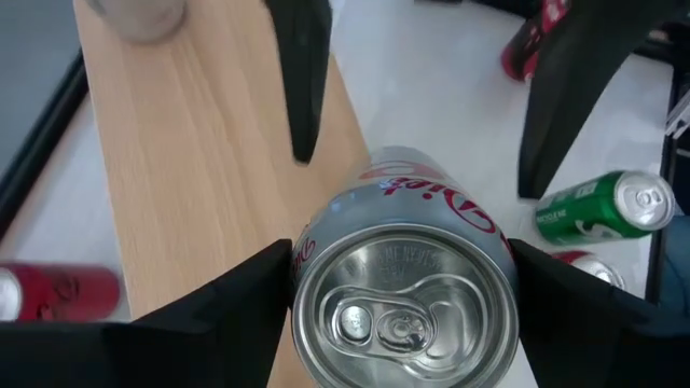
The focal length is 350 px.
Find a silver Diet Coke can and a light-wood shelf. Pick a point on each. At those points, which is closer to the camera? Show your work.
Silver Diet Coke can: at (399, 313), depth ≈ 8.1 cm
Light-wood shelf: at (183, 162), depth ≈ 26.5 cm
Depths: 8.1 < 26.5
Closer: silver Diet Coke can
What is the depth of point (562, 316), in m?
0.069
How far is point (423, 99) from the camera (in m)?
0.451
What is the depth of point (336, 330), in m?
0.083
